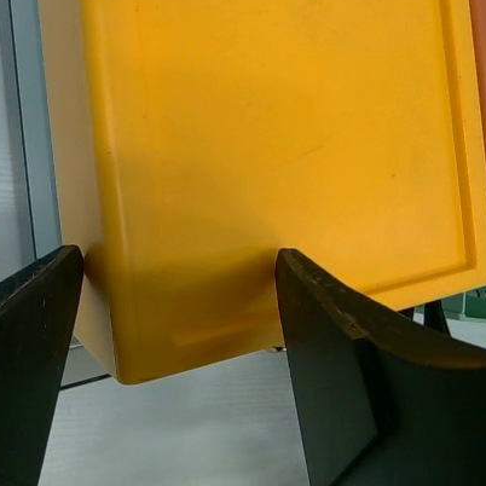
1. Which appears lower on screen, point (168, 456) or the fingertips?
point (168, 456)
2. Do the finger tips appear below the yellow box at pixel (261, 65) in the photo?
yes
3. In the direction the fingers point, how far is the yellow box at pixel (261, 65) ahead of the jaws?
0.045 m
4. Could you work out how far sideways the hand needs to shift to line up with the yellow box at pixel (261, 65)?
right: 0.026 m
